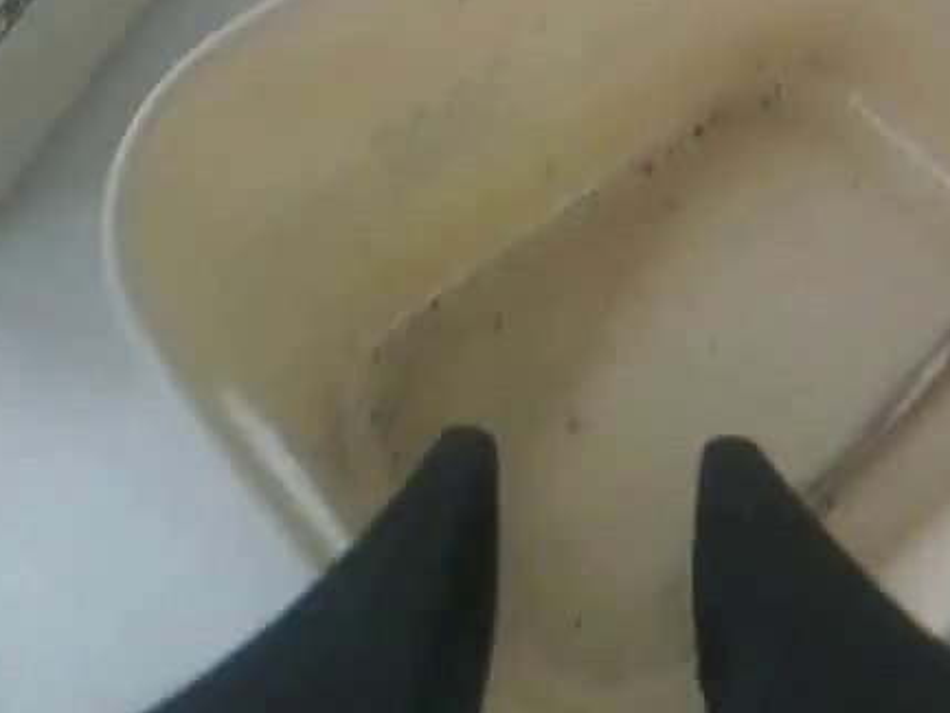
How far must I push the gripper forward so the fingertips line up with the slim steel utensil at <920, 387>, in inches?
8.0
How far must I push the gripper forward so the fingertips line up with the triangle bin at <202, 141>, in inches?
5.2
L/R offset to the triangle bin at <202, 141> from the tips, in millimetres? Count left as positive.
+88
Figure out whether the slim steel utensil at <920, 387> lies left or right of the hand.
right
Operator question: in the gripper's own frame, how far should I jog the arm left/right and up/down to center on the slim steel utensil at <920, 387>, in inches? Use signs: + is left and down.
-3.9, +3.5
